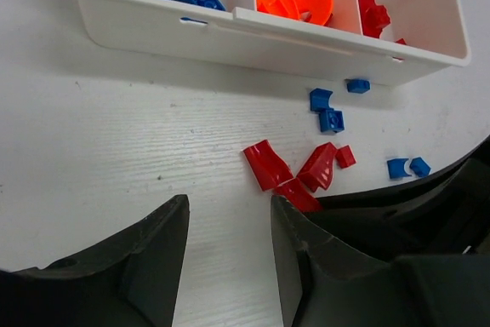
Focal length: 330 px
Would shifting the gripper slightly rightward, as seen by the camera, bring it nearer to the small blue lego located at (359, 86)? yes
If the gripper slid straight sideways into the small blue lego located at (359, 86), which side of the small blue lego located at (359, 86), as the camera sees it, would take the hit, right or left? left
